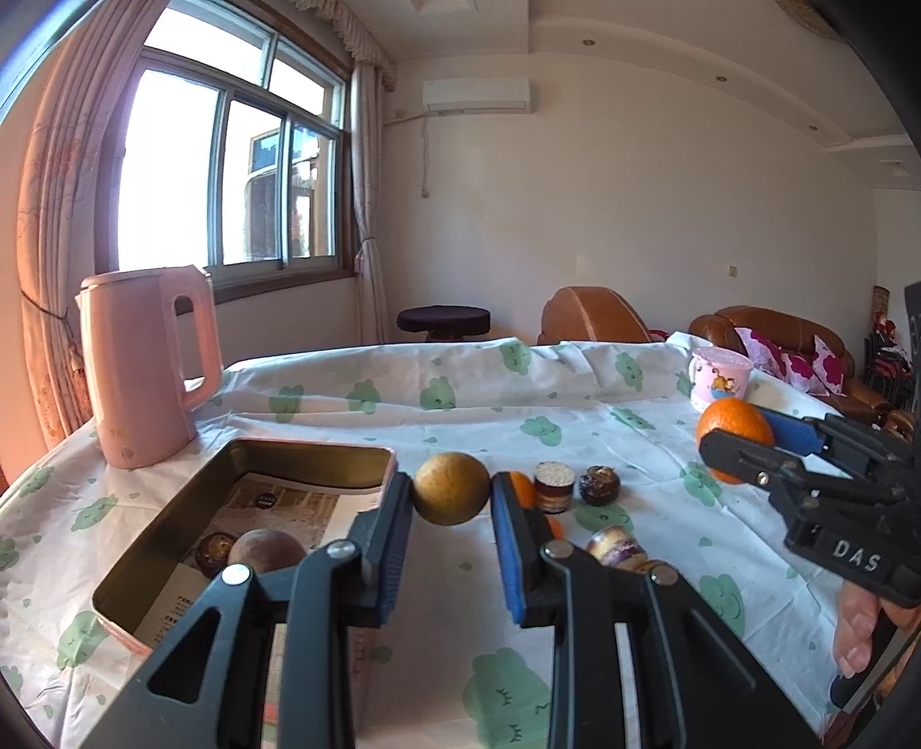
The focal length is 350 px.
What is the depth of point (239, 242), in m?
1.309
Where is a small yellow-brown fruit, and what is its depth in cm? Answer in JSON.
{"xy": [452, 482], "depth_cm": 10.9}
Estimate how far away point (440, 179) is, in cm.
223.8
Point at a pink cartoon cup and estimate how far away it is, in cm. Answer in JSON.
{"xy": [718, 373], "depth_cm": 37.9}
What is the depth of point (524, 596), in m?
0.068
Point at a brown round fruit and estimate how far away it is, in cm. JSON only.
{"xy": [266, 549], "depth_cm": 15.4}
